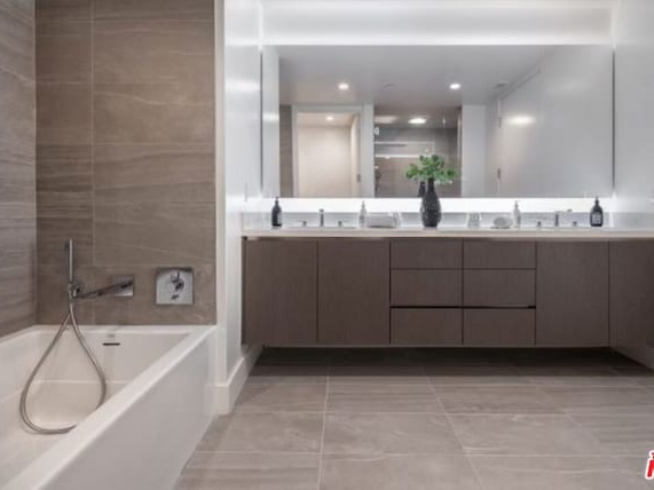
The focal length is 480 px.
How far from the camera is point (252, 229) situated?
2571 mm

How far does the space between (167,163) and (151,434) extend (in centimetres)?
121

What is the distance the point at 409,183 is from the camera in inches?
127

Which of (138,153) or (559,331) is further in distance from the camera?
(559,331)

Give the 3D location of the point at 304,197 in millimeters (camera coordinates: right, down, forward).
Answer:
(-152, -316, 3216)

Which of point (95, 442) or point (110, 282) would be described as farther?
point (110, 282)

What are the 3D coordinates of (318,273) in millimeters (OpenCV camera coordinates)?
(-42, 150, 2583)

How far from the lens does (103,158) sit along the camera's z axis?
214cm

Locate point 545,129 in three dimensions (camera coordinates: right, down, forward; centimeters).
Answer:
(148, -78, 324)

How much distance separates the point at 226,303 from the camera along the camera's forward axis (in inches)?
86.1

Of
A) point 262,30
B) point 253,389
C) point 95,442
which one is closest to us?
point 95,442

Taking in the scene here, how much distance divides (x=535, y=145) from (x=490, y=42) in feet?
2.42

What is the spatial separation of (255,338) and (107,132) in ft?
4.04

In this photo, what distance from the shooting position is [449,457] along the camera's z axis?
174 cm

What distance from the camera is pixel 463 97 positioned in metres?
3.28

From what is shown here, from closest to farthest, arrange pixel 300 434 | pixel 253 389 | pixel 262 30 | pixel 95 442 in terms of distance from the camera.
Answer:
pixel 95 442, pixel 300 434, pixel 253 389, pixel 262 30

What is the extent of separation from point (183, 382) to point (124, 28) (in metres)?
1.55

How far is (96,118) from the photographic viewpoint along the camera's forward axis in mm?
2141

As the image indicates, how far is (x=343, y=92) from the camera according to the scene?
3249mm

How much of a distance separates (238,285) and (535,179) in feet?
6.84

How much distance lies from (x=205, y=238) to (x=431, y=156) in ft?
5.64

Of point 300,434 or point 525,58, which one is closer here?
point 300,434

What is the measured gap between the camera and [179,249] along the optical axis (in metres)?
2.16
